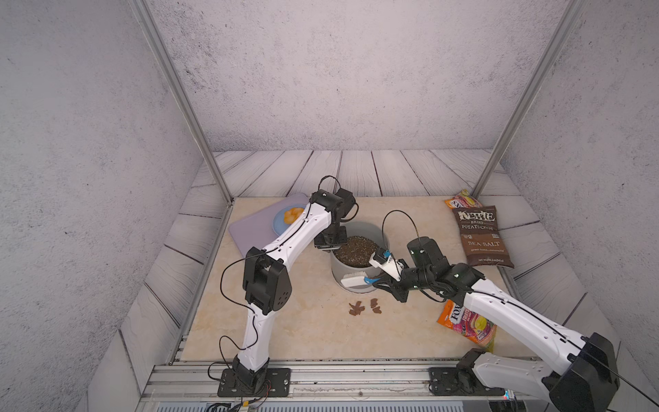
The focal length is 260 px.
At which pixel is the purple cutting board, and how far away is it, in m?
(250, 231), 1.124 m
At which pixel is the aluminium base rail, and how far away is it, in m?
(442, 380), 0.742 m
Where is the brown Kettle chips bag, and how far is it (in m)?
(482, 243), 1.034 m
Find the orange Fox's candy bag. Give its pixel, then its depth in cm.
(464, 200), 117.7 cm
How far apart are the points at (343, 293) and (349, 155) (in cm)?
56.3
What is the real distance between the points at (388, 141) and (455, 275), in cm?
65.3
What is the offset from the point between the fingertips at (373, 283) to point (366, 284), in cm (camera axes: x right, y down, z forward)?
-1.8, 0.8, 1.7
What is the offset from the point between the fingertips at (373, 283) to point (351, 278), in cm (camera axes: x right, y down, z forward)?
-6.1, 0.2, 5.9
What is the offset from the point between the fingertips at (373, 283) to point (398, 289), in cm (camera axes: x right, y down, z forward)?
5.1, -0.7, -9.3
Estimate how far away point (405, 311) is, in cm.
88.4
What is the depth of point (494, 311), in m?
0.491
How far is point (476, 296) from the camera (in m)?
0.512
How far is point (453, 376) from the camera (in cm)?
74.9
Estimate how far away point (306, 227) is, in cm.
58.7
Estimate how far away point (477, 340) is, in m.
0.802
